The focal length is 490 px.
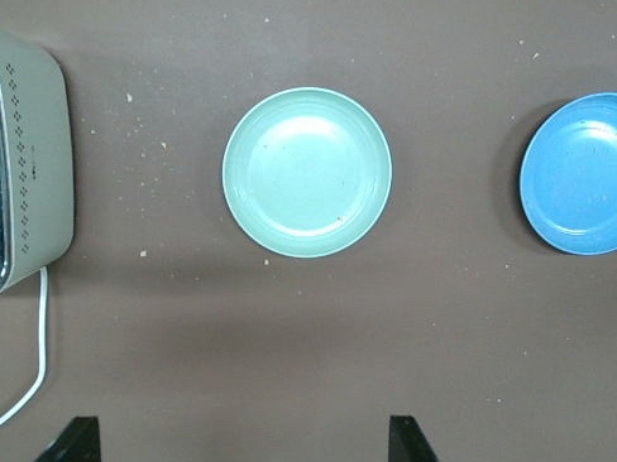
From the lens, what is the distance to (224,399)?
0.64 metres

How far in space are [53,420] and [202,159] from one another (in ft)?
1.30

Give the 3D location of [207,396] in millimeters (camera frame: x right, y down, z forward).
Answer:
(-133, 219, 632)

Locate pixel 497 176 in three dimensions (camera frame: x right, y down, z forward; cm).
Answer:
(23.5, -6.8, 62.8)

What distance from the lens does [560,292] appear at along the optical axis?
66.7 centimetres

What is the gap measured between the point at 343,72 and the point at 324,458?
509 mm

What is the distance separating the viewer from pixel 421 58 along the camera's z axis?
59.2cm

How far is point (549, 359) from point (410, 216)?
0.28m

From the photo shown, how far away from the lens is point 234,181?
57.5 centimetres

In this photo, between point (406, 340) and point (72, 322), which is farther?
point (406, 340)

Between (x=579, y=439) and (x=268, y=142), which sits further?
(x=579, y=439)

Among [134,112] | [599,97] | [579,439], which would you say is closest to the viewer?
[134,112]

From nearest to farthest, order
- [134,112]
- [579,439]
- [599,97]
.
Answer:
[134,112], [599,97], [579,439]

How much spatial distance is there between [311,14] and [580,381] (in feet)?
1.99

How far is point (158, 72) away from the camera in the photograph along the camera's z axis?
1.824 feet

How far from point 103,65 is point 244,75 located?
162 mm

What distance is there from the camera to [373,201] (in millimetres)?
599

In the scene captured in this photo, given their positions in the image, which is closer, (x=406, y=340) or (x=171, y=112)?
(x=171, y=112)

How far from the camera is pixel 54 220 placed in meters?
0.50

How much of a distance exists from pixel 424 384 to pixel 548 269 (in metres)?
0.22

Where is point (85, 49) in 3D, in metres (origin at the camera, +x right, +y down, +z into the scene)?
(-0.253, -0.206, 0.541)

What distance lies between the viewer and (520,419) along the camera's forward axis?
2.278 ft

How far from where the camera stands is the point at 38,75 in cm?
46.3
